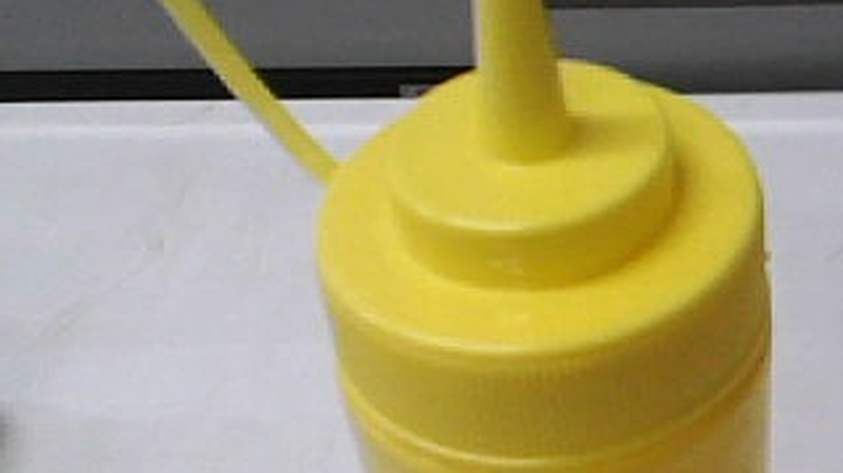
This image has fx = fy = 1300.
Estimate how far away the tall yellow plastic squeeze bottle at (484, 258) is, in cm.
17.5
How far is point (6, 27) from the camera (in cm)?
48.7
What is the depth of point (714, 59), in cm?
48.1
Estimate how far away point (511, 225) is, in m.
0.155
